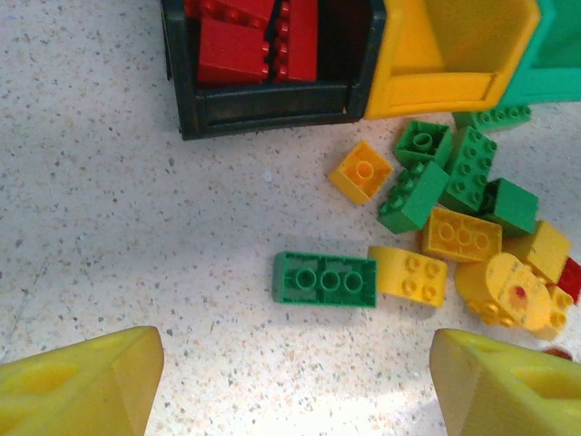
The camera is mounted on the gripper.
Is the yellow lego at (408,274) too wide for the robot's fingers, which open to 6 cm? no
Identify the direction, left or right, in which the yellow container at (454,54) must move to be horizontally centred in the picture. left
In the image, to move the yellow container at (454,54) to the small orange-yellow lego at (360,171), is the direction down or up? down
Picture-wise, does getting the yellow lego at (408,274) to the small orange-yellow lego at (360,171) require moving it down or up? up
